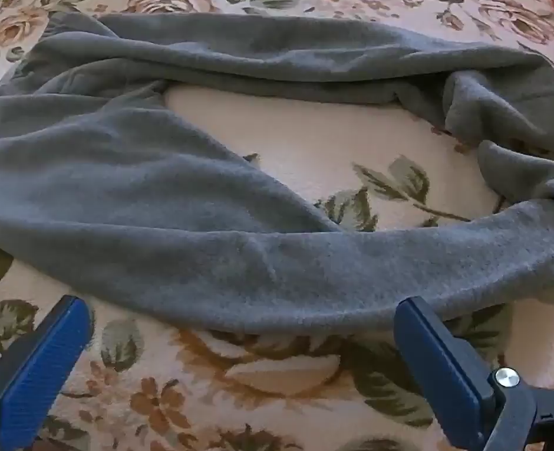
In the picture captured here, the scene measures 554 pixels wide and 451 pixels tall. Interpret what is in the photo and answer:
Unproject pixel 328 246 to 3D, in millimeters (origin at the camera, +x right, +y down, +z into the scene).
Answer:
(33, 14, 231)

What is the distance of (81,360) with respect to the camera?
0.23m

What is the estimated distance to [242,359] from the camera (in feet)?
0.74

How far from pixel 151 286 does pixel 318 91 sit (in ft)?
0.75

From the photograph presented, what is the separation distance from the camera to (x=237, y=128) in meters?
0.33

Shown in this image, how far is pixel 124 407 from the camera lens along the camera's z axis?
8.81 inches

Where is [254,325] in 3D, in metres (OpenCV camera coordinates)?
(-0.013, 0.061, 0.217)

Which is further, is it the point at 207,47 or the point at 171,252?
the point at 207,47

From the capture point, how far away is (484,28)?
1.226 feet

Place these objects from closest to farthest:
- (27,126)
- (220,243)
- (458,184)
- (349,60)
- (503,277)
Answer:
(503,277) → (220,243) → (458,184) → (349,60) → (27,126)

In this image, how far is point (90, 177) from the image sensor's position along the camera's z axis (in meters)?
0.30

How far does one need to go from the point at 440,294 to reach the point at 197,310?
152 mm

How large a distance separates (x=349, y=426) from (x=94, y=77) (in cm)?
41.5

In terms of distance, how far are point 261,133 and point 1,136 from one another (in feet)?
1.08

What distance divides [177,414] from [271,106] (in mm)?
276

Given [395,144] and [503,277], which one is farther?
[395,144]

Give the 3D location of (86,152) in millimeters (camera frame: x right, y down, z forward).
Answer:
(-184, -69, 312)

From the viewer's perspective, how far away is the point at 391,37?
302mm

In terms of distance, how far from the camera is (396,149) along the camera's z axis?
0.979 feet

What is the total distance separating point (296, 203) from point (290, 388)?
0.428 feet

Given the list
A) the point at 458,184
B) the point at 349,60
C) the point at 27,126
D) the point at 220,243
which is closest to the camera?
the point at 220,243

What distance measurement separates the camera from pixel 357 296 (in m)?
0.21

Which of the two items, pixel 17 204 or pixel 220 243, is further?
pixel 17 204
